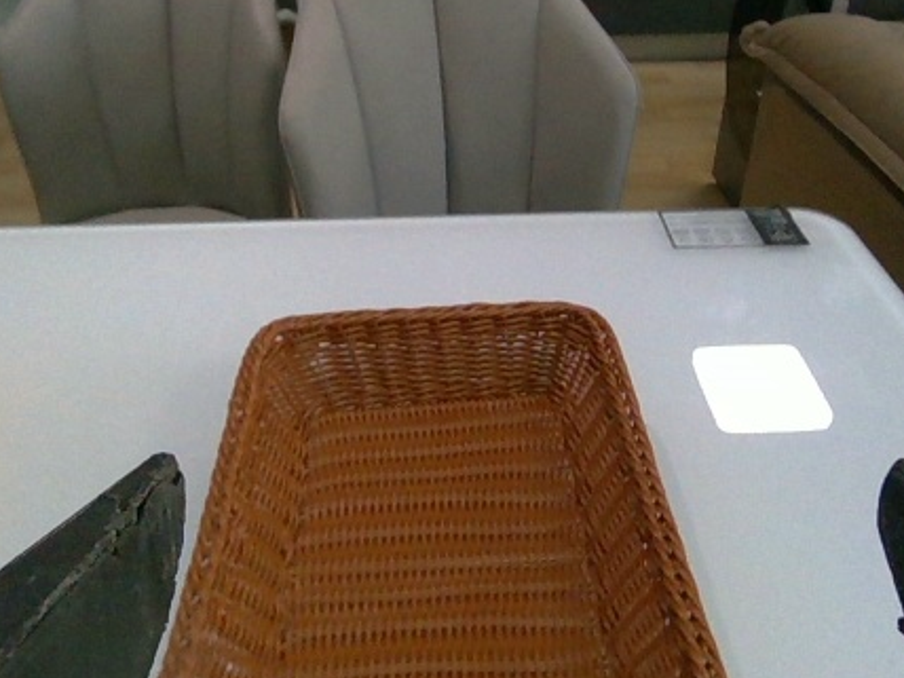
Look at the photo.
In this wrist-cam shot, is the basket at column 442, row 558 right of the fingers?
No.
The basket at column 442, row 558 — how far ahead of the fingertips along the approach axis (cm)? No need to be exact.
27 centimeters.
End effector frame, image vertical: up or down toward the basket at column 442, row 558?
Down.
